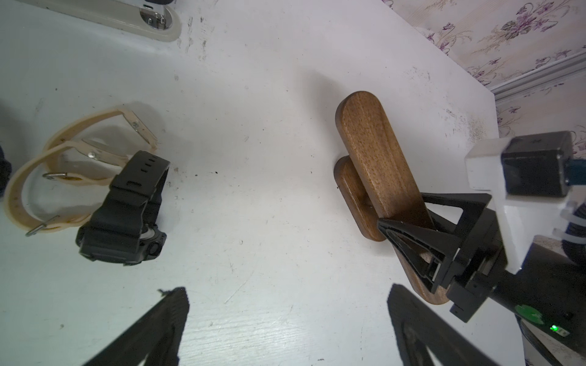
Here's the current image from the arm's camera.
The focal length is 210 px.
- Which way across the photo must the wooden stand seen at (371, 152) be dragged so that it reaches the black watch? Answer right or left.
- left
- In screen terms, is the wooden stand seen at (371, 152) up or down from the black watch?
- up
- With respect to the black watch, where is the wooden stand seen at (371, 152) in depth from the camera: closer or farther?
- farther
